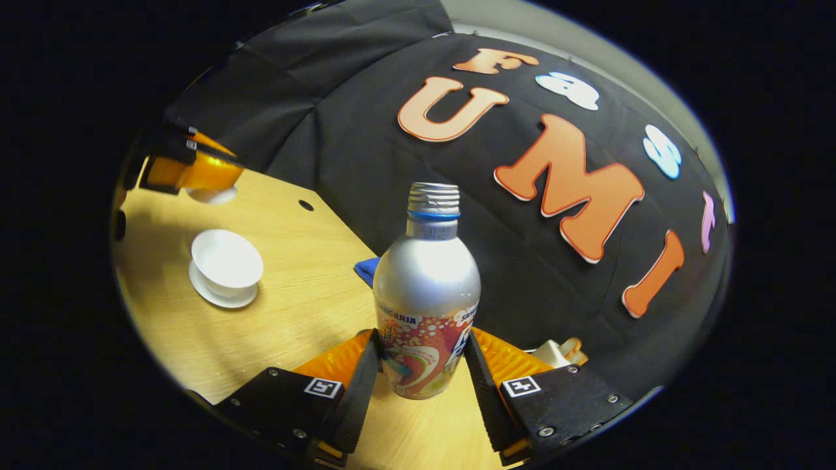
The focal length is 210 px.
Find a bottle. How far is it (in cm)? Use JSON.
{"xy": [428, 284], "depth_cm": 8.9}
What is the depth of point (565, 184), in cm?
39.6
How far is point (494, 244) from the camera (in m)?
0.472
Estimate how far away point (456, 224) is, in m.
0.099
